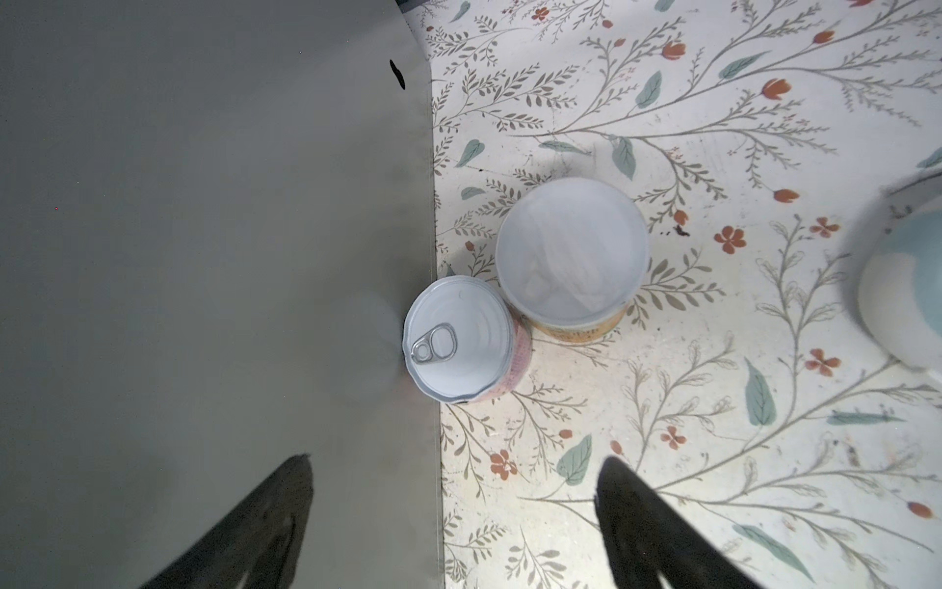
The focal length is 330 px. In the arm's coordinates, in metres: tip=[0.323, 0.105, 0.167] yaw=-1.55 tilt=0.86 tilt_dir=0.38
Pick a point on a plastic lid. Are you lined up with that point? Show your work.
Plastic lid: at (570, 256)
Going straight down, the gripper lands at: (535, 432)
Error right in the image ≈ 0.038 m
Error up in the image ≈ 0.085 m
Image right, in the arm's axes = (cos(yaw), sin(yaw)) = (cos(-1.55), sin(-1.55)) = (0.021, -1.000)
Image up, in the arm's axes = (-sin(yaw), cos(yaw)) = (1.000, 0.021)
Move = error right * image right + error up * image up = 0.038 * (0.021, -1.000) + 0.085 * (1.000, 0.021) = (0.086, -0.036) m
New position = tip + move = (0.323, 0.105) + (0.086, -0.036) = (0.409, 0.069) m
Distance to move = sqrt(0.086^2 + (-0.036)^2) = 0.093 m
Lined up (within 0.02 m)? 0.093 >= 0.02, so no
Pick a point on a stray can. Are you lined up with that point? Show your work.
Stray can: at (466, 340)
Going straight down, the gripper lands at: (535, 432)
Error right in the image ≈ -0.028 m
Error up in the image ≈ 0.054 m
Image right, in the arm's axes = (cos(yaw), sin(yaw)) = (cos(-1.55), sin(-1.55)) = (0.021, -1.000)
Image up, in the arm's axes = (-sin(yaw), cos(yaw)) = (1.000, 0.021)
Move = error right * image right + error up * image up = -0.028 * (0.021, -1.000) + 0.054 * (1.000, 0.021) = (0.053, 0.029) m
New position = tip + move = (0.323, 0.105) + (0.053, 0.029) = (0.376, 0.134) m
Distance to move = sqrt(0.053^2 + 0.029^2) = 0.060 m
Lined up (within 0.02 m)? 0.060 >= 0.02, so no
